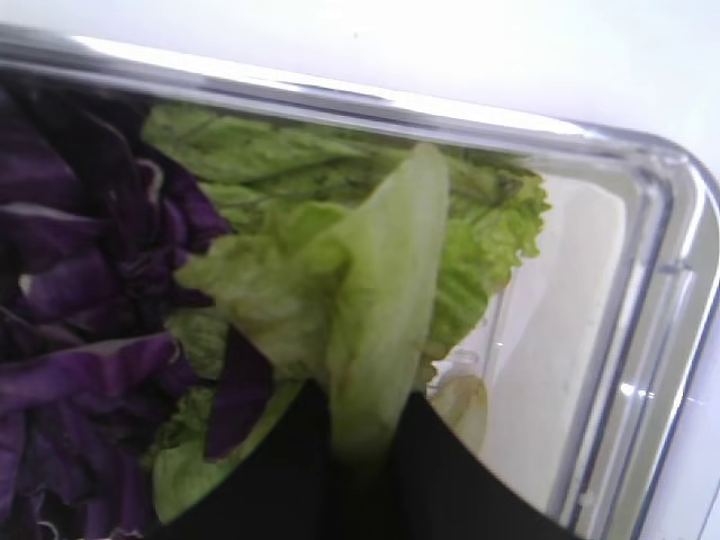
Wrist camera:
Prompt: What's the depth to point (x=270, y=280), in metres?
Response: About 0.109 metres.

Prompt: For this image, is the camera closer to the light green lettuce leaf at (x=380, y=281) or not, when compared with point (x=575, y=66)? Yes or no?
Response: Yes.

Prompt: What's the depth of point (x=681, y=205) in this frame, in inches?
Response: About 3.9 inches.

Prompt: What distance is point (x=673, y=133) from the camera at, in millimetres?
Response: About 145 millimetres.

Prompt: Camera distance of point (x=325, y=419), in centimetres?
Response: About 9.1 centimetres.

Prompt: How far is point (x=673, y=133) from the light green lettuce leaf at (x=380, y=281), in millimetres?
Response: About 98 millimetres.

